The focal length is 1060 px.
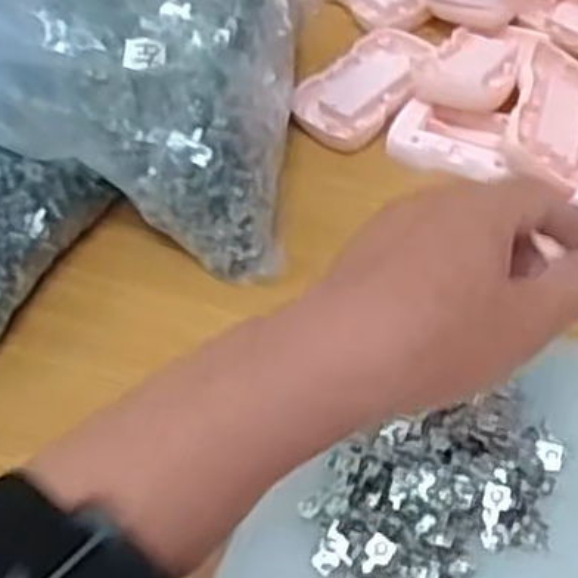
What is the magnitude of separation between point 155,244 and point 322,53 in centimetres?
16.8

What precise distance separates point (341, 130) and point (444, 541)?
0.26 metres

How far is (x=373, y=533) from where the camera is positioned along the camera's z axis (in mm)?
425

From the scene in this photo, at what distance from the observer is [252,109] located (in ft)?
1.72

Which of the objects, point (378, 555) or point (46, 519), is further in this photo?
point (378, 555)

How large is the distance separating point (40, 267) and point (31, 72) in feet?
0.32

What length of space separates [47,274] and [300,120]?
0.16 m

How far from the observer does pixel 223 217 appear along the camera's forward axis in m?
0.52

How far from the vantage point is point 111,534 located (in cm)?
30.8

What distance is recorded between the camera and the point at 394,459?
1.448ft

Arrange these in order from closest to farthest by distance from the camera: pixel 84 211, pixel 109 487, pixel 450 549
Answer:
pixel 109 487, pixel 450 549, pixel 84 211

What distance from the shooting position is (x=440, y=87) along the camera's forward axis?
56.5cm

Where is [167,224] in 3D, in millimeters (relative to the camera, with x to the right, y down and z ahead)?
(-58, -31, 518)

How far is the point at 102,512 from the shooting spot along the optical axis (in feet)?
1.02

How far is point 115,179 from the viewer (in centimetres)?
54.8

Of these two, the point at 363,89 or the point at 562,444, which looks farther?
the point at 363,89

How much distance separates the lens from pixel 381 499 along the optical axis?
0.43m

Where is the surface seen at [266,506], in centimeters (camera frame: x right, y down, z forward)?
(-0.9, 8.8, 43.8)

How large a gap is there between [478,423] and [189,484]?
0.554 feet

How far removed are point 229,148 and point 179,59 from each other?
6.3 centimetres

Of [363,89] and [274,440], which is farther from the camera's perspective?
[363,89]

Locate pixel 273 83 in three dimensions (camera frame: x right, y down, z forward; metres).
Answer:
(-0.008, -0.108, 0.552)

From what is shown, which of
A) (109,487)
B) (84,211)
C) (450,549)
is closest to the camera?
(109,487)
